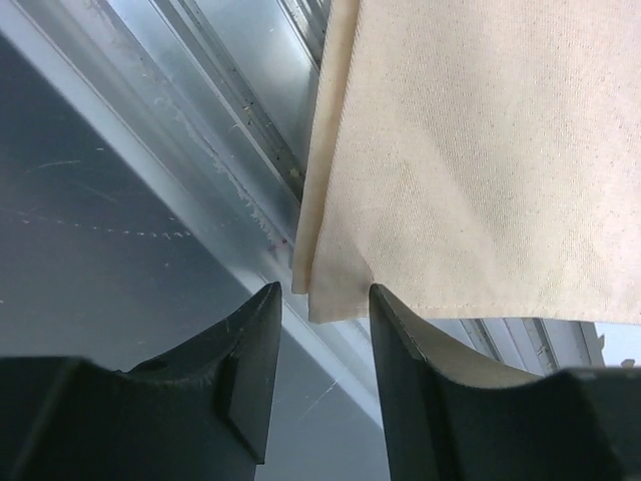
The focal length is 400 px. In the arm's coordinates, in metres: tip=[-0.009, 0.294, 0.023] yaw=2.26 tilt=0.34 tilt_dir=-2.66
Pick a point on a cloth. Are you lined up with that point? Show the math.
Cloth: pixel (473, 185)
Going straight down, the gripper lands at: (323, 279)
Offset right in the picture ≈ 0.055 m
Offset up in the picture ≈ 0.037 m
Picture right, in the arm's axes = (cos(yaw), sin(yaw)) = (cos(2.26), sin(2.26)) = (-0.636, 0.772)
Picture up, in the arm's axes = (-sin(yaw), cos(yaw)) = (-0.772, -0.636)
Move = offset right × picture right + offset up × picture up = 0.055 × (-0.636, 0.772) + 0.037 × (-0.772, -0.636) = (-0.064, 0.019) m
Goal = tip + move = (-0.009, 0.294) + (-0.064, 0.019) = (-0.073, 0.313) m
Length of the move = √((-0.064)² + 0.019²) = 0.067 m
Lined up (within 0.02 m)? 0.067 ≥ 0.02, so no
